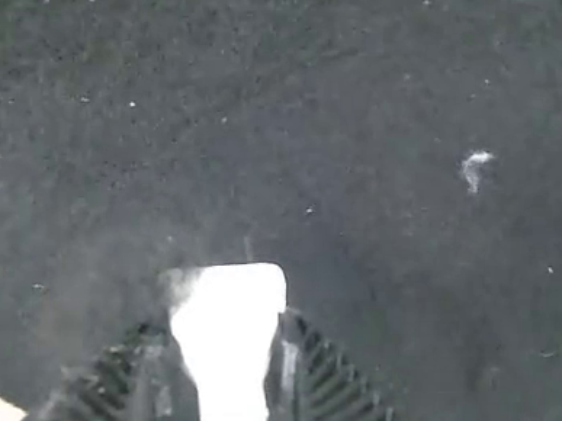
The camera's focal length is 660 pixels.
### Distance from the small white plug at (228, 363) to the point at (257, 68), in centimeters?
approx 10.7 centimeters

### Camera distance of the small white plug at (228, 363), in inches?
Looks like 4.5 inches.

